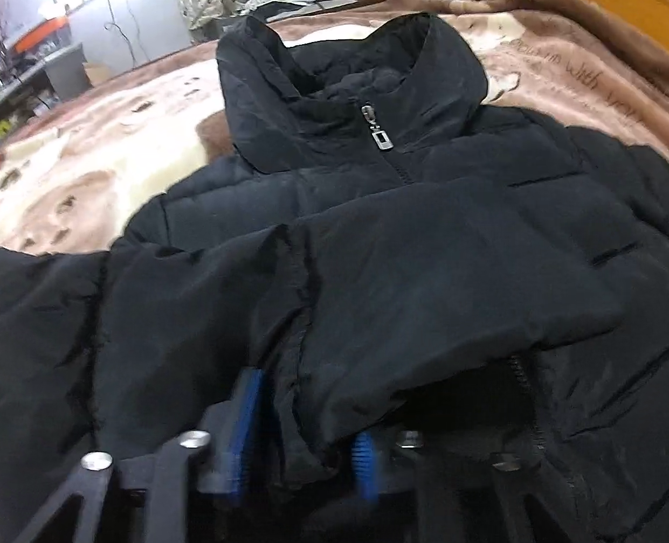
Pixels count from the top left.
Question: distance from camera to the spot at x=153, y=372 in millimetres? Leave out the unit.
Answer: 116

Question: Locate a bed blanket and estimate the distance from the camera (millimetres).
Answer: x=56, y=171, 405 millimetres

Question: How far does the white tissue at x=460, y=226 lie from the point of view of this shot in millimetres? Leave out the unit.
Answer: Not visible.

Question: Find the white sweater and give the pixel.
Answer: White sweater not found.

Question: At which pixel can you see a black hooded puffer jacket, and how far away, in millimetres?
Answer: x=444, y=235, 112 millimetres

